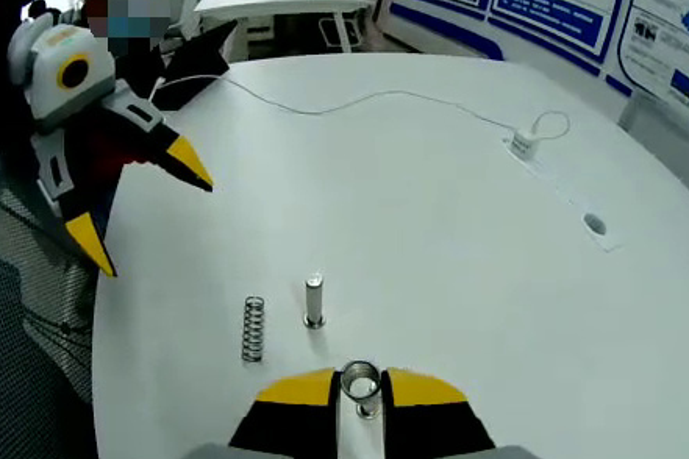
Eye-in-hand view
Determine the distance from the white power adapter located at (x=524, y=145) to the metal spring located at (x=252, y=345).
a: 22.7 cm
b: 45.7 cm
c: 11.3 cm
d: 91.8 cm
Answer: b
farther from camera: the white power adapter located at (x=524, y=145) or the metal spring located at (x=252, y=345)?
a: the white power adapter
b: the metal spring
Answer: a
